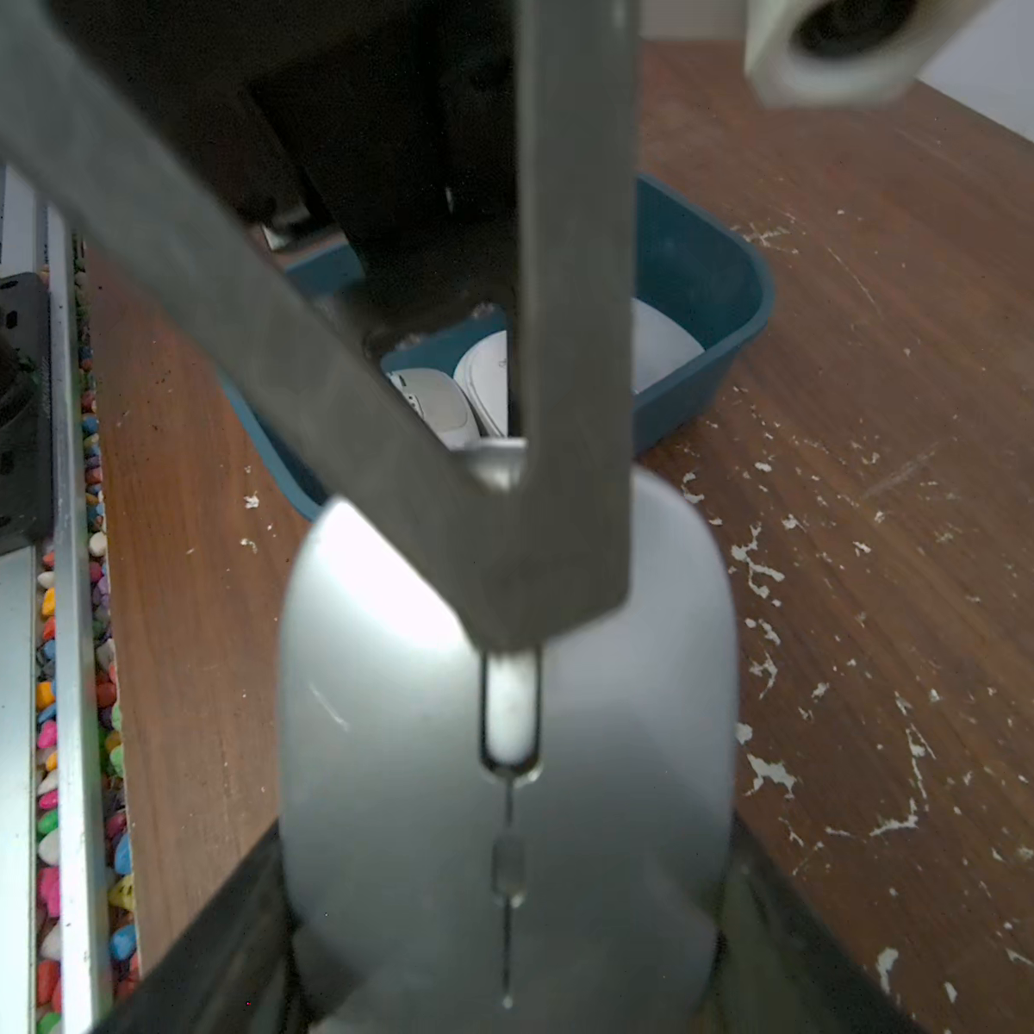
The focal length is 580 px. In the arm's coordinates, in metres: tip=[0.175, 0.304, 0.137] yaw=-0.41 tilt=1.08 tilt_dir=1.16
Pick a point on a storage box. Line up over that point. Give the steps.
Storage box: at (713, 278)
Going straight down, the gripper lands at: (493, 899)
Error right in the image ≈ 0.110 m
Error up in the image ≈ 0.245 m
Image right, in the arm's axes = (cos(yaw), sin(yaw)) = (cos(-0.41), sin(-0.41)) = (0.917, -0.399)
Image up, in the arm's axes = (-sin(yaw), cos(yaw)) = (0.399, 0.917)
Move = error right · image right + error up · image up = 0.110 · (0.917, -0.399) + 0.245 · (0.399, 0.917) = (0.199, 0.181) m
Target = tip + move = (0.175, 0.304) + (0.199, 0.181) = (0.374, 0.485) m
Distance to move = √(0.199² + 0.181²) = 0.269 m
Already lined up (within 0.02 m)? 0.269 ≥ 0.02, so no
